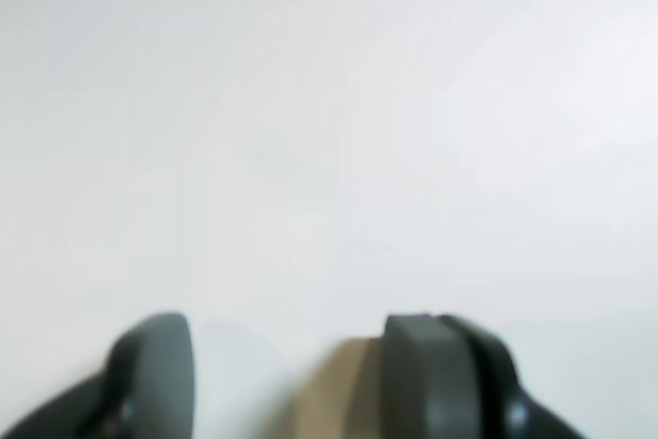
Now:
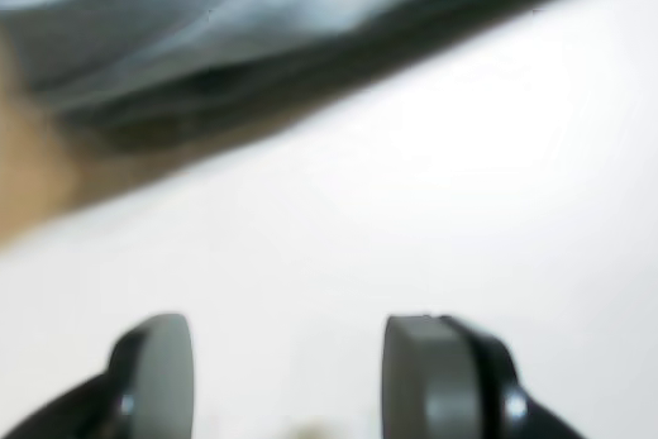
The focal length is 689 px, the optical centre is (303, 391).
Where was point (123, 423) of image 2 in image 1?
on the gripper
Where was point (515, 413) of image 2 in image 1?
on the gripper
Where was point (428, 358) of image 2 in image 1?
on the gripper
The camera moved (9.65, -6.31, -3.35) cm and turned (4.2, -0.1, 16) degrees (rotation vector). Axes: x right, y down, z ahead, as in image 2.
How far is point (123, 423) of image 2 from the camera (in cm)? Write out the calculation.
In image 1: it moves with the camera, so can't triangulate
Depth ≈ 8.8 cm
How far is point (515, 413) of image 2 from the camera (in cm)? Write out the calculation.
In image 1: it moves with the camera, so can't triangulate
Depth ≈ 8.5 cm
